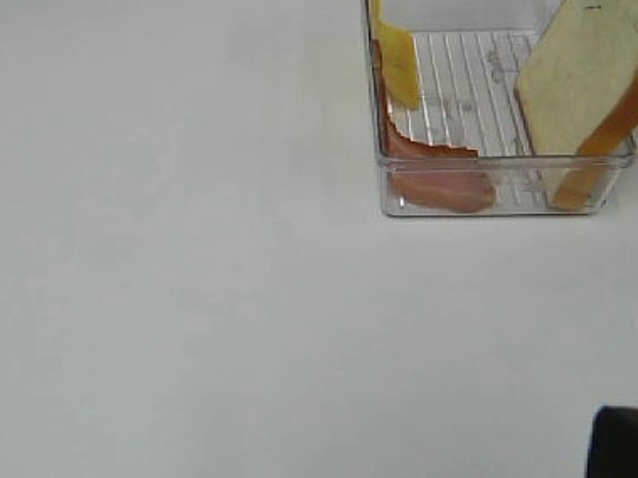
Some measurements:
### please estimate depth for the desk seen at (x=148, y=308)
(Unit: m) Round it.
Roughly 0.43m from the viewpoint.

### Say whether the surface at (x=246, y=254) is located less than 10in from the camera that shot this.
No

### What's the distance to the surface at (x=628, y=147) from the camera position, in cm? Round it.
Approximately 45cm.

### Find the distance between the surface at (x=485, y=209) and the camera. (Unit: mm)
Maybe 477mm.

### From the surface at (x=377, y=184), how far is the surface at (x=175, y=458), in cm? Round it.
My estimate is 20cm.

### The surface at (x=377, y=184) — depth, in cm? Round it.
I'd say 49cm.

